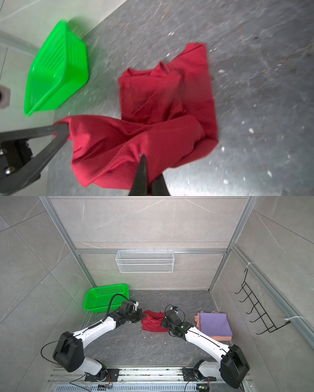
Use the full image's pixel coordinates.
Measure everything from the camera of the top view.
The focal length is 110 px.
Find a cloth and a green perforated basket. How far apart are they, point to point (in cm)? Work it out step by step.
Cloth: pixel (166, 105), depth ≈ 23.4 cm
Green perforated basket: pixel (56, 71), depth ≈ 58.3 cm
Gap in the image plane ≈ 55.2 cm
Depth gap = 58.3 - 23.4 = 34.9 cm
Distance = √(gap in the image plane² + depth gap²) = √(55.2² + 34.9²) = 65.3 cm
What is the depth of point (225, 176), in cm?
18.1
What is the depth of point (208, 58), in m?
0.223
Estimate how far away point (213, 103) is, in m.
0.205
